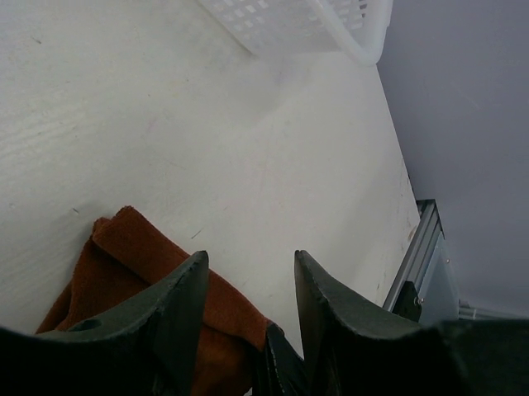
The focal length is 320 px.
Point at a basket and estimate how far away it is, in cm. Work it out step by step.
Position in the image: (273, 28)
Opposite edges: (231, 32), (385, 32)
Size in pixels = 385 - 231 = 154 px
Actual size ≈ 12.0 cm
Distance = focal length · actual size / size in pixels = 320 · 12.0 / 154 = 24.9 cm
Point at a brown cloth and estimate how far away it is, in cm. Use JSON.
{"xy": [127, 255], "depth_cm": 18.5}
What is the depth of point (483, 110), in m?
0.484
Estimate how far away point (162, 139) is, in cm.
22.2
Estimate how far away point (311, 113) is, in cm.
35.2
